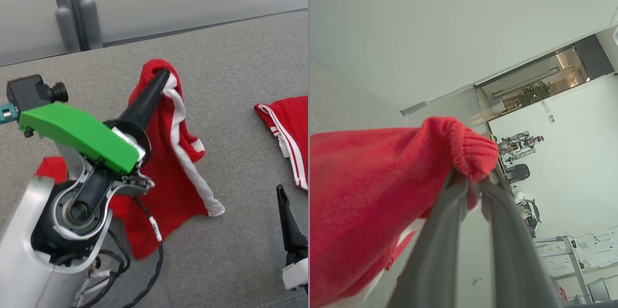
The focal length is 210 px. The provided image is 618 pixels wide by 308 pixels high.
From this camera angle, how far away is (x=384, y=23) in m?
0.628

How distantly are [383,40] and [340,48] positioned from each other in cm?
14.2

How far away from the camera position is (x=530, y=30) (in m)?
0.789

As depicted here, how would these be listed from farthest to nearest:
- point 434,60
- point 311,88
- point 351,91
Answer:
point 434,60
point 351,91
point 311,88

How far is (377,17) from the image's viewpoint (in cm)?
60.6

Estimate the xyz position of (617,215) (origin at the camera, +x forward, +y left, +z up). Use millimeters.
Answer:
(3025, -2304, -913)

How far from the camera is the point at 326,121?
1.171ft

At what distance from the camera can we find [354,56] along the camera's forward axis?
723 mm

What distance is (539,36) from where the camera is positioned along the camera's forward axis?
32.66 inches

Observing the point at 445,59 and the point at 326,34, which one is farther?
the point at 445,59

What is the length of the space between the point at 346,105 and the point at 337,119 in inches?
2.06

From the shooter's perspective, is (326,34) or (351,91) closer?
(351,91)

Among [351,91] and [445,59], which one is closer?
[351,91]

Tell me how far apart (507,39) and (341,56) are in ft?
2.050

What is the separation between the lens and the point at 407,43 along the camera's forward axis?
0.730 m

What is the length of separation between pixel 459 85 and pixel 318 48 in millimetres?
602

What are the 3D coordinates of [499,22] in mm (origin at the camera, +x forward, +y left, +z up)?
(723, -129, 478)

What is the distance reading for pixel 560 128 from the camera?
11.384ft

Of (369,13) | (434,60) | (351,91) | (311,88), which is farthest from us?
(434,60)

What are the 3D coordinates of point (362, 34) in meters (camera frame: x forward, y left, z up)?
(0.649, 0.326, 0.383)

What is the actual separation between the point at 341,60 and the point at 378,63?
12.3 cm

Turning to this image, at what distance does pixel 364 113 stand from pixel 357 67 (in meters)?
0.423

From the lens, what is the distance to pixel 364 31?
0.639 m
